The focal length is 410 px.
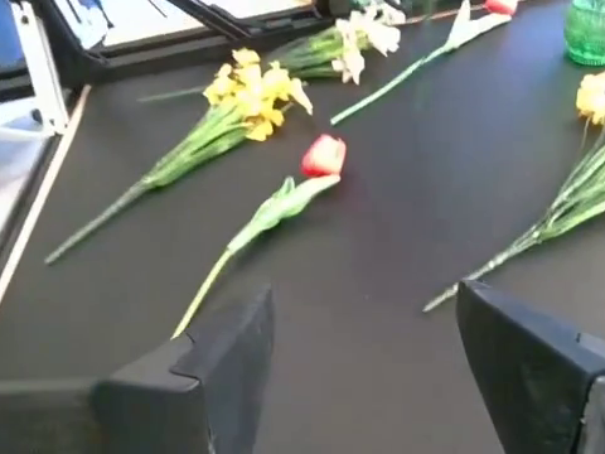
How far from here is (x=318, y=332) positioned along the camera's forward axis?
10.88 inches

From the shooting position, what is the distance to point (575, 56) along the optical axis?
422 millimetres

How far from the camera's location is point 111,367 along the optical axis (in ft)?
0.95

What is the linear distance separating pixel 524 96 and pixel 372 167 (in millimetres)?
186

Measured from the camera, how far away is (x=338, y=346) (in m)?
0.27

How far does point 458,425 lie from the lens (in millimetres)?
221

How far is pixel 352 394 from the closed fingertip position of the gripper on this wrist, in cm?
16.0

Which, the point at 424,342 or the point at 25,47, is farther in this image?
the point at 25,47

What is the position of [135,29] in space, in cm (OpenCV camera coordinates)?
(-25.3, -30.2, 64.9)

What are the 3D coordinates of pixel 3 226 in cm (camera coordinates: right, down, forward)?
(-28.2, -0.1, 41.3)

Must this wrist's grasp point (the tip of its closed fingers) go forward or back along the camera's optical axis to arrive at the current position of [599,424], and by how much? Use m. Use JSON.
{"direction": "back", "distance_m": 0.054}

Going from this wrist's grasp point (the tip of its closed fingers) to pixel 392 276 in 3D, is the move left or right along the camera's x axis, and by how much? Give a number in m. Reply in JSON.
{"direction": "right", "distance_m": 0.045}

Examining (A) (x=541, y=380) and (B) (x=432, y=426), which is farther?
(B) (x=432, y=426)

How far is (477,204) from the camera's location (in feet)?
1.05

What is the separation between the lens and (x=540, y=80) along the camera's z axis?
1.371 ft

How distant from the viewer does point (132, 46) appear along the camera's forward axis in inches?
23.87

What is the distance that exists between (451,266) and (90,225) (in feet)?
1.04

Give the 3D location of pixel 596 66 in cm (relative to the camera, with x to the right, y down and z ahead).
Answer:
(32.0, -17.5, 41.3)

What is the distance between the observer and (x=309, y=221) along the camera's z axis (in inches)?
13.57

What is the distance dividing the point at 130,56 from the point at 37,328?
1.348 ft

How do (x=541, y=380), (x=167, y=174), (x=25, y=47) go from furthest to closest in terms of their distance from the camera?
(x=25, y=47) → (x=167, y=174) → (x=541, y=380)

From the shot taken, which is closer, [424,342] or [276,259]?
[424,342]

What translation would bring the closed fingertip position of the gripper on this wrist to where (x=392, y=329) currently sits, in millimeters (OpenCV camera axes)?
(39, 49, 159)

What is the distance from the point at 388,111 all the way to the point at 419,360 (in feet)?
0.89

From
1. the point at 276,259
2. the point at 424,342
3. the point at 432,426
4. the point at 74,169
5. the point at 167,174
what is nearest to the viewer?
the point at 432,426

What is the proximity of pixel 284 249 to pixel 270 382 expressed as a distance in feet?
0.35

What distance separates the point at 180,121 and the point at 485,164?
1.105 feet
